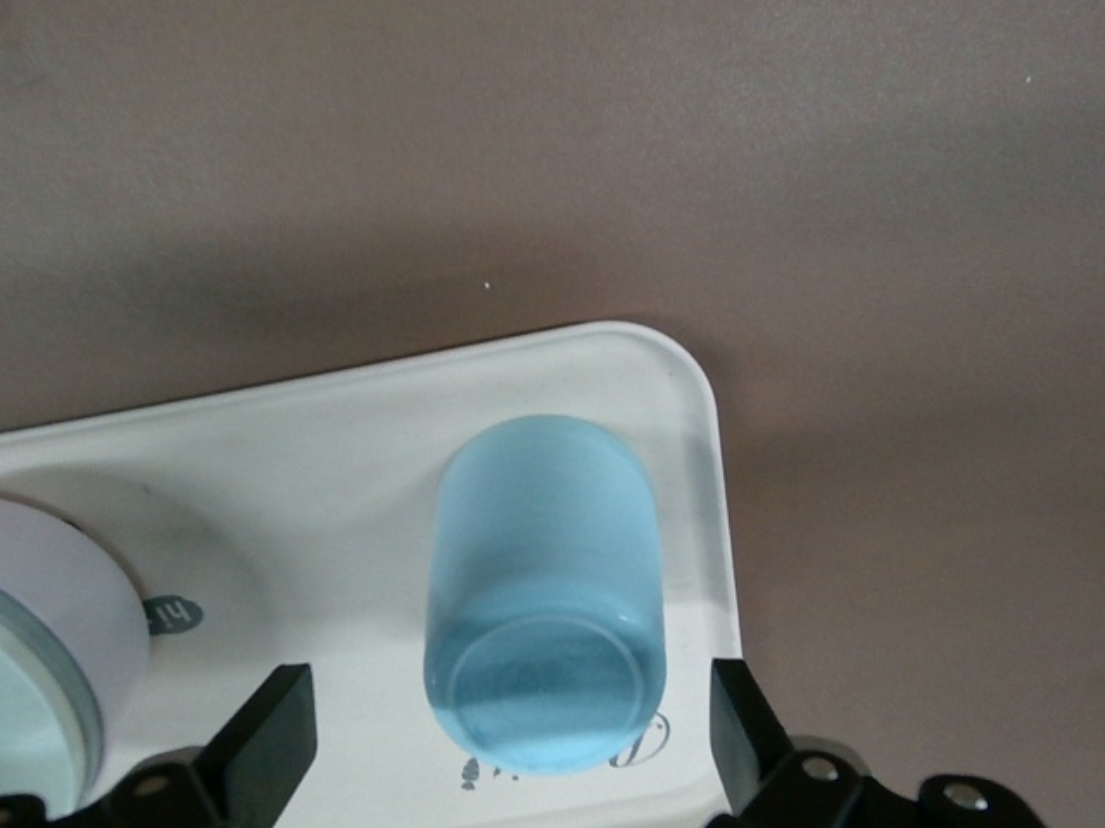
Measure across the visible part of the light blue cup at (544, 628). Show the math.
Actual span: about 10.4 cm
Endpoints: (544, 416), (544, 773)
Apparent span = 773 - 416 = 357 px
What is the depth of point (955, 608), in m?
0.256
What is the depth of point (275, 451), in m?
0.222
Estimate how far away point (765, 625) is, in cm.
25.6
